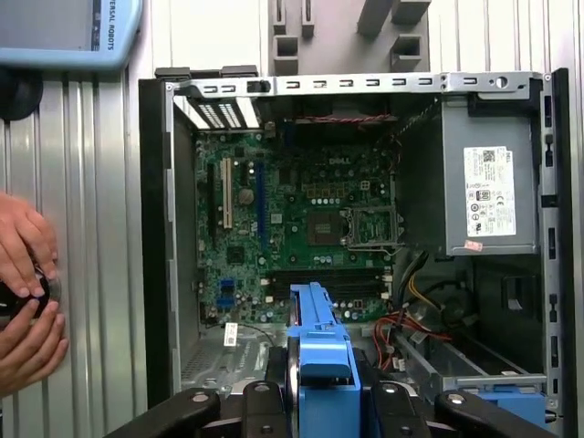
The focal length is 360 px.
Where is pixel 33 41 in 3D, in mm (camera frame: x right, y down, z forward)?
(-318, -224, 439)

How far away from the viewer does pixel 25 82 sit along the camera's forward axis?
1.511 ft

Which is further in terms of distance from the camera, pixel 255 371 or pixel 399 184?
pixel 399 184

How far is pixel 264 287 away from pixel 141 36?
0.368m

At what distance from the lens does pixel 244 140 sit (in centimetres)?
45.3

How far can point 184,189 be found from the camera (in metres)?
0.410

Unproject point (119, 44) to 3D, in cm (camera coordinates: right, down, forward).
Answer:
(-21.0, -22.0, 43.6)

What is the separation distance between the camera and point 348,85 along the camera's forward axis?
0.297 meters

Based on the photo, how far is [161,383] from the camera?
296 millimetres

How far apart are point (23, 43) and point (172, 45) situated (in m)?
0.175

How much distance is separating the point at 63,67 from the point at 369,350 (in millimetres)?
524

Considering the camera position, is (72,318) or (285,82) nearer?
(285,82)

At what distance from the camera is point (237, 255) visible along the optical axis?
451mm

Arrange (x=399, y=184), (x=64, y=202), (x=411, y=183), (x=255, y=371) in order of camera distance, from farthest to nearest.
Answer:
1. (x=64, y=202)
2. (x=399, y=184)
3. (x=411, y=183)
4. (x=255, y=371)

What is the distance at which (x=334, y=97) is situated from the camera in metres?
0.301

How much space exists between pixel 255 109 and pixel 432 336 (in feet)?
1.070

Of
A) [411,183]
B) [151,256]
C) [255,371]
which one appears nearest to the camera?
[151,256]

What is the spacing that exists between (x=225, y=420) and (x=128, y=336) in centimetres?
43.2

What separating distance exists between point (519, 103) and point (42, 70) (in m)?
0.557

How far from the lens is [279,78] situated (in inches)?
11.73

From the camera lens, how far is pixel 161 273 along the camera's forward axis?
0.975ft

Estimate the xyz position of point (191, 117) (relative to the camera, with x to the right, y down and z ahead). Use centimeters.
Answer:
(-11.3, -12.0, 40.4)

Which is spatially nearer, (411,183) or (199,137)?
(411,183)
